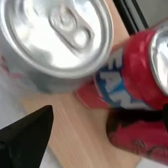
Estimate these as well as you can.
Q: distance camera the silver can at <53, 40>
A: about 10.7 centimetres
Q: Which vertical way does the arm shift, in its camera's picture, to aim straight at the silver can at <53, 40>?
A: up
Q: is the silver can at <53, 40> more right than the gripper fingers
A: nope
